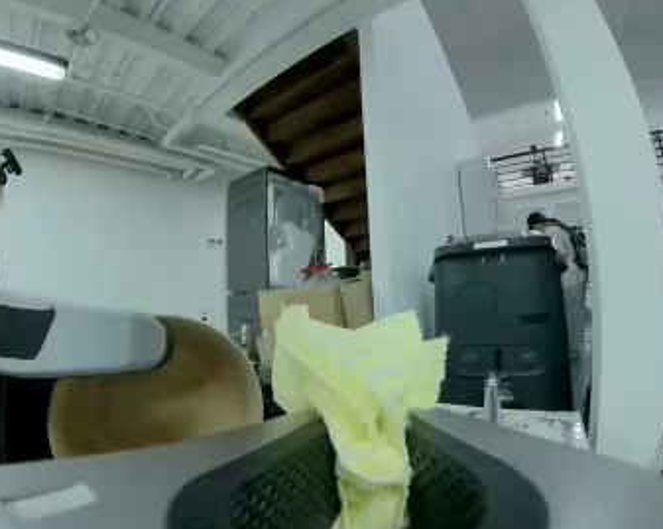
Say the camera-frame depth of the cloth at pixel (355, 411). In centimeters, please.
Around 9.1 centimeters.
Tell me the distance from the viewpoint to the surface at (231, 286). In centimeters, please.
About 214.6 centimeters from the camera.
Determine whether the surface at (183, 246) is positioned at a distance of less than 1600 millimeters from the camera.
No
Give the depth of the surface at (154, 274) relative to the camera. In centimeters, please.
That's 315.2 centimeters.
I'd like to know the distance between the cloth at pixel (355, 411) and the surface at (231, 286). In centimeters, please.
Somewhere around 218.9 centimeters.
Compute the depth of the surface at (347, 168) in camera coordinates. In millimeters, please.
Maybe 2649 millimeters.
